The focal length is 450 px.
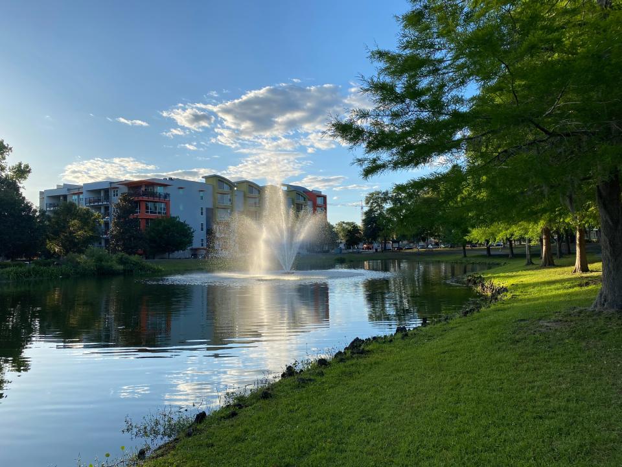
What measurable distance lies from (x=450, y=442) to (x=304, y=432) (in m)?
2.17

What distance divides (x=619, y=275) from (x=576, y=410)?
22.0 feet

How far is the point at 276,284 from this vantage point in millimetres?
35281

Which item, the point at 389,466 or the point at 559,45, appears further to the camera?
the point at 559,45

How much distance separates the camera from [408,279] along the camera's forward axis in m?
40.3

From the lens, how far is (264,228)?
5366 cm

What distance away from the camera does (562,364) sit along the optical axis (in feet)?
26.6

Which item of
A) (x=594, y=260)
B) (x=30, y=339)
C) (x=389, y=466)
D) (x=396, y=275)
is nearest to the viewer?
(x=389, y=466)

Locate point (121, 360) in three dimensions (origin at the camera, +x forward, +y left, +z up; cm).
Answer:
(1382, 580, -388)

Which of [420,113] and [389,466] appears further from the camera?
[420,113]

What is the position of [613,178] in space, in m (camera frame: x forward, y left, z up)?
(11.07, -7.42, 1.34)

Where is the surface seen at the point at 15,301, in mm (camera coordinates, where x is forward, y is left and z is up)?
(29547, 19351, -4430)

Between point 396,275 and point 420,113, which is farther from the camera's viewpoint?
point 396,275

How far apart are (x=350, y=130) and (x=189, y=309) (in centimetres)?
1752

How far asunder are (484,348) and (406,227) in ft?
11.3

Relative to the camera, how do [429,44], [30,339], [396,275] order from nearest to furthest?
[429,44] → [30,339] → [396,275]

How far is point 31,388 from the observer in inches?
443

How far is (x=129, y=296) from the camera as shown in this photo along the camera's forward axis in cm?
3114

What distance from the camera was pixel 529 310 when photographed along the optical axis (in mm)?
13828

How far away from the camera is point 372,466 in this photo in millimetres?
5547

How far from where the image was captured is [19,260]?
7119cm

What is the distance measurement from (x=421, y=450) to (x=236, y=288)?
92.0 ft

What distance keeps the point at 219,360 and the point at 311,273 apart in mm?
31808
